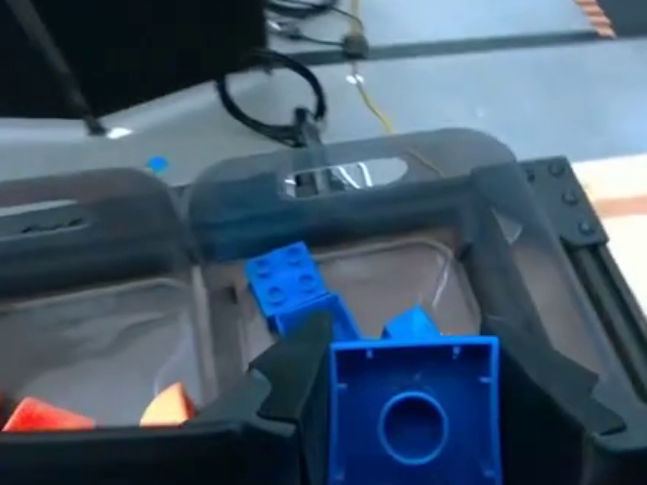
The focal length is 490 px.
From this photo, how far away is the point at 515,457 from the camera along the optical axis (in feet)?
0.251

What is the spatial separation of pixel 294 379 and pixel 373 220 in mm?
189

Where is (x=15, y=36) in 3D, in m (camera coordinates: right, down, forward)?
(-0.686, -0.462, 1.157)

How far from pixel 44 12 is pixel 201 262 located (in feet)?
3.844

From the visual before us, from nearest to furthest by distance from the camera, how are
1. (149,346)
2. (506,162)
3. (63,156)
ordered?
(506,162)
(149,346)
(63,156)

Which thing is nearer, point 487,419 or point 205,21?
point 487,419

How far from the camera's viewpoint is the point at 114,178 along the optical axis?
19.9 cm

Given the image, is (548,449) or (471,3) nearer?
(548,449)

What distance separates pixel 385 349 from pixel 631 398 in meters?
0.038

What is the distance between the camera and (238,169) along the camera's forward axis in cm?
20.3

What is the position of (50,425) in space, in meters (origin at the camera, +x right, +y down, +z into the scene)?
(-0.109, 0.074, 0.204)

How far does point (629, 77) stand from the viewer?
154.7cm

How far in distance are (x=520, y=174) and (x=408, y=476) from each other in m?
0.158

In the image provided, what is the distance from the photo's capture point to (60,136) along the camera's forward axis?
4.560 ft

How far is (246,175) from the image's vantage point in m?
0.203

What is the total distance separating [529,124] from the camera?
1.429 meters

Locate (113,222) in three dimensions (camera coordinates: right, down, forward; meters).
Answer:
(-0.085, -0.008, 0.207)

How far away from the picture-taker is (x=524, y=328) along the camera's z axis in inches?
8.63

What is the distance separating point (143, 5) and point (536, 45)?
1253mm

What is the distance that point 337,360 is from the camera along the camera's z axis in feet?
0.270

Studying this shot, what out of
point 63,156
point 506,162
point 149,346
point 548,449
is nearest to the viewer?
point 548,449

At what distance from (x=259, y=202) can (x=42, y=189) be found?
8.3 centimetres

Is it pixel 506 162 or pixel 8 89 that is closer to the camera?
pixel 506 162
